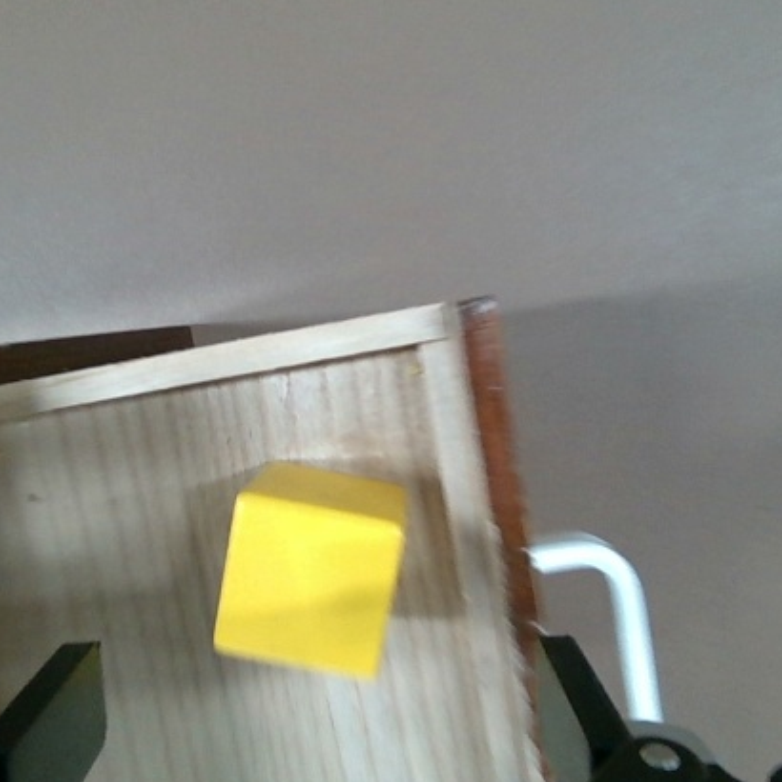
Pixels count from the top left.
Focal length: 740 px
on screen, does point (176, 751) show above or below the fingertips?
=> Below.
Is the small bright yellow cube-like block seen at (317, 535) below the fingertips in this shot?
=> No.
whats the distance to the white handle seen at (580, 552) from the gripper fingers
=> 9.5 cm.
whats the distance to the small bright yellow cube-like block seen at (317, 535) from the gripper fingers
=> 3.2 cm.
